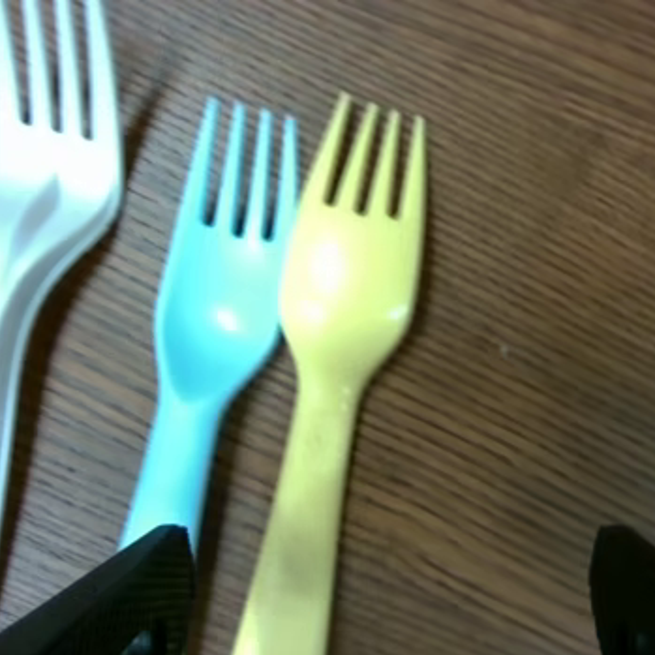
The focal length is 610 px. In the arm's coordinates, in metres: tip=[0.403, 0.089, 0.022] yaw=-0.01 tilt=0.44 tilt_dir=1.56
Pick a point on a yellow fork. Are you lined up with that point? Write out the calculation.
Yellow fork: at (350, 278)
Going straight down, the gripper lands at: (393, 497)
Offset right in the image ≈ -0.008 m
Offset up in the image ≈ 0.045 m
Image right, in the arm's axes = (cos(yaw), sin(yaw)) = (cos(-0.01), sin(-0.01)) = (1.000, -0.010)
Image up, in the arm's axes = (-sin(yaw), cos(yaw)) = (0.010, 1.000)
Move = offset right * image right + offset up * image up = -0.008 * (1.000, -0.010) + 0.045 * (0.010, 1.000) = (-0.008, 0.045) m
Target = tip + move = (0.403, 0.089) + (-0.008, 0.045) = (0.395, 0.134) m
Length of the move = sqrt((-0.008)^2 + 0.045^2) = 0.046 m
Lined up (within 0.02 m)? 0.046 >= 0.02, so no
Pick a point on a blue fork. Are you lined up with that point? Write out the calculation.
Blue fork: at (216, 301)
Going straight down, the gripper lands at: (393, 497)
Offset right in the image ≈ -0.035 m
Offset up in the image ≈ 0.041 m
Image right, in the arm's axes = (cos(yaw), sin(yaw)) = (cos(-0.01), sin(-0.01)) = (1.000, -0.010)
Image up, in the arm's axes = (-sin(yaw), cos(yaw)) = (0.010, 1.000)
Move = offset right * image right + offset up * image up = -0.035 * (1.000, -0.010) + 0.041 * (0.010, 1.000) = (-0.035, 0.041) m
Target = tip + move = (0.403, 0.089) + (-0.035, 0.041) = (0.368, 0.130) m
Length of the move = sqrt((-0.035)^2 + 0.041^2) = 0.054 m
Lined up (within 0.02 m)? 0.054 >= 0.02, so no
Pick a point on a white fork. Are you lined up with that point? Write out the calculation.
White fork: at (53, 184)
Going straight down, the gripper lands at: (393, 497)
Offset right in the image ≈ -0.070 m
Offset up in the image ≈ 0.064 m
Image right, in the arm's axes = (cos(yaw), sin(yaw)) = (cos(-0.01), sin(-0.01)) = (1.000, -0.010)
Image up, in the arm's axes = (-sin(yaw), cos(yaw)) = (0.010, 1.000)
Move = offset right * image right + offset up * image up = -0.070 * (1.000, -0.010) + 0.064 * (0.010, 1.000) = (-0.069, 0.065) m
Target = tip + move = (0.403, 0.089) + (-0.069, 0.065) = (0.334, 0.154) m
Length of the move = sqrt((-0.069)^2 + 0.065^2) = 0.095 m
Lined up (within 0.02 m)? 0.095 >= 0.02, so no
